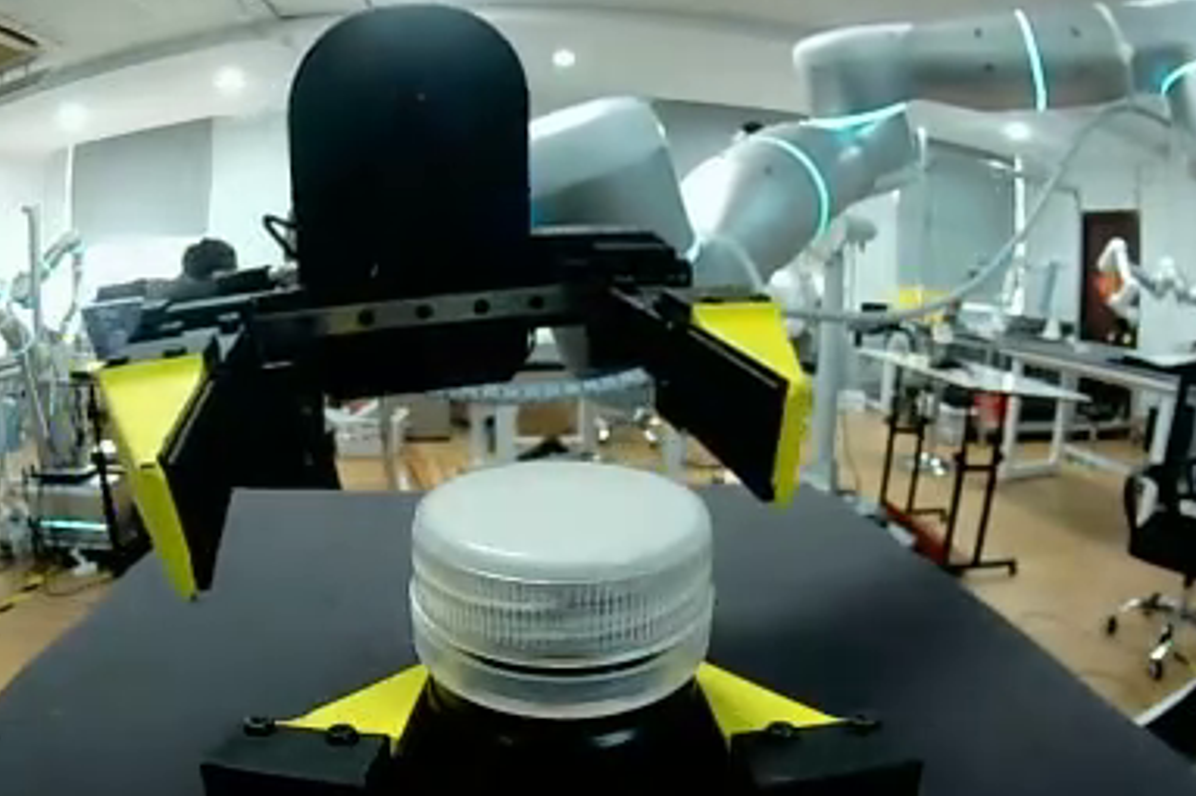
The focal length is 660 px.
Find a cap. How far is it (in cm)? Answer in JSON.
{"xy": [563, 575], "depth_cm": 7.7}
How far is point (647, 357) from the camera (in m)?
0.147
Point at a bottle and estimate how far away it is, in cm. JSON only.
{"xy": [563, 747], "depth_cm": 8.1}
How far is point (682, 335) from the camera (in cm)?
13.0
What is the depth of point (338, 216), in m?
0.159
